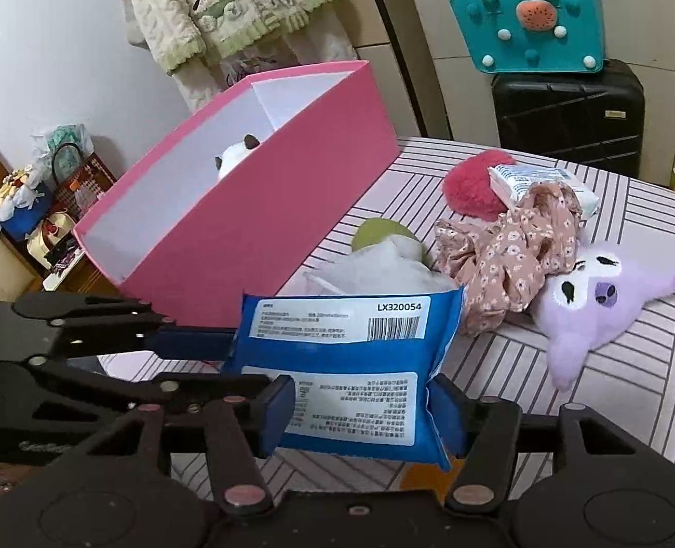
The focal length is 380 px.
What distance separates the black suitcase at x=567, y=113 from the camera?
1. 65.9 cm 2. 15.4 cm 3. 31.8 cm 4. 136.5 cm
1
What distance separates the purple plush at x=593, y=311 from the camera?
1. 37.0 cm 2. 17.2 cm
2
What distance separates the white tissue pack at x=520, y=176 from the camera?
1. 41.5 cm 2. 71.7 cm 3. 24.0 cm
3
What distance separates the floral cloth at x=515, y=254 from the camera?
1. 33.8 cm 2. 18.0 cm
2
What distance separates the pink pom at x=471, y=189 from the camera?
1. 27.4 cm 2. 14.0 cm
1
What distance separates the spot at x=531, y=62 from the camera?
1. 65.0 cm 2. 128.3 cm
1
